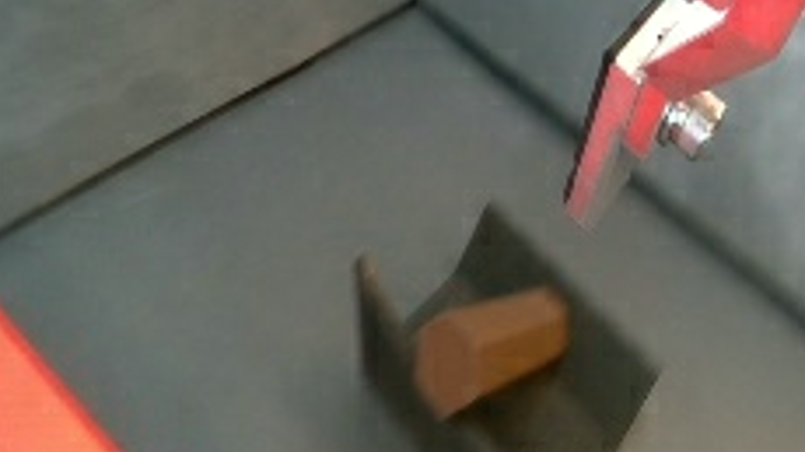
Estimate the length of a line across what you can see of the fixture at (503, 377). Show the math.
Real span: about 11.0 cm
Endpoints: (421, 440), (597, 307)
Span in pixels = sqrt((597 - 421)^2 + (440 - 307)^2) = 221 px
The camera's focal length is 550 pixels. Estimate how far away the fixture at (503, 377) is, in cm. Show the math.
Distance = focal length * real span / span in pixels = 550 * 11.0 / 221 = 27.4 cm
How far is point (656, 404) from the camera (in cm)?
30.9
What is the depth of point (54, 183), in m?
0.367
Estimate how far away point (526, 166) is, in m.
0.414
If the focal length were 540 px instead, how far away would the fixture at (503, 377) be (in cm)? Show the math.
Distance = focal length * real span / span in pixels = 540 * 11.0 / 221 = 26.9 cm
